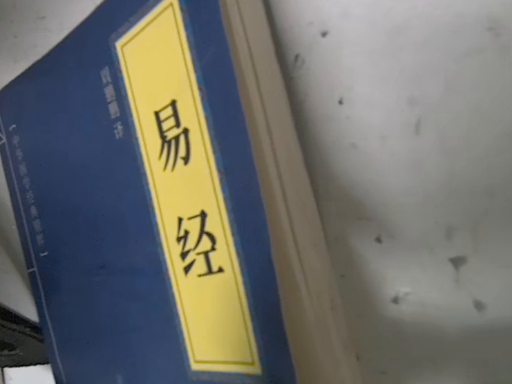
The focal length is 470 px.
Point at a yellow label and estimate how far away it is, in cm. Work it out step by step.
Location: (164, 97)
Edge pixels: (145, 15), (227, 372)
Size in the image = √((227 − 145)² + (372 − 15)²) = 366 px
Real size ≈ 8.9 cm
Depth = focal length × real size / size in the image = 470 × 8.9 / 366 = 11.4 cm
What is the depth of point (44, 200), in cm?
16.8
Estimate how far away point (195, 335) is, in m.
0.125
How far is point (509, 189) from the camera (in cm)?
9.8
